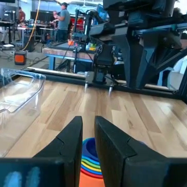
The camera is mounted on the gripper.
<question>Q: lateral offset of the cups @ (90,155) from the end effector's fingertips. Give it in centimeters.</question>
<answer>Right by 1.2 cm</answer>
<question>How far forward is the cups @ (90,155), measured from the fingertips along where the gripper points, in centimeters?</question>
<answer>10.2 cm</answer>
